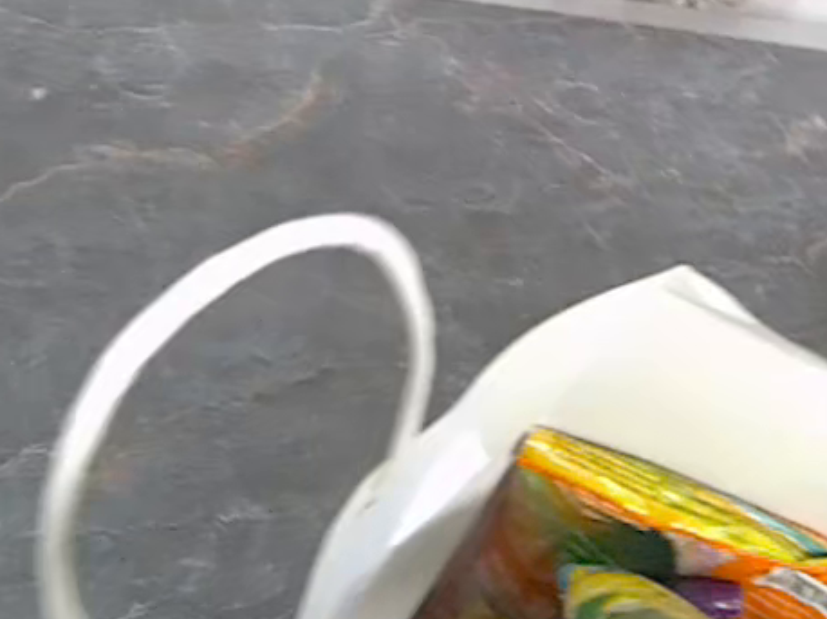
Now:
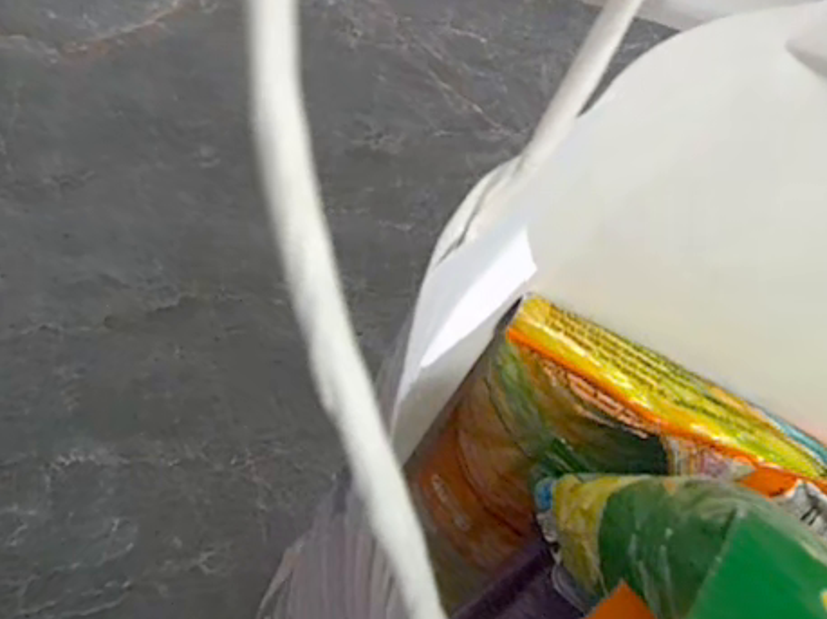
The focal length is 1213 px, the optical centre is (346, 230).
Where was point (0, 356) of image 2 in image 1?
[172, 434]
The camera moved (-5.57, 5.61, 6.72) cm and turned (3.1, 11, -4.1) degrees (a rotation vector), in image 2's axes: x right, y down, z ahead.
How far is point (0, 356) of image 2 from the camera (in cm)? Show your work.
Match in image 1: (172, 434)
Lens distortion: small, but non-square pixels can throw off triangulation
Estimated depth ≈ 40.1 cm
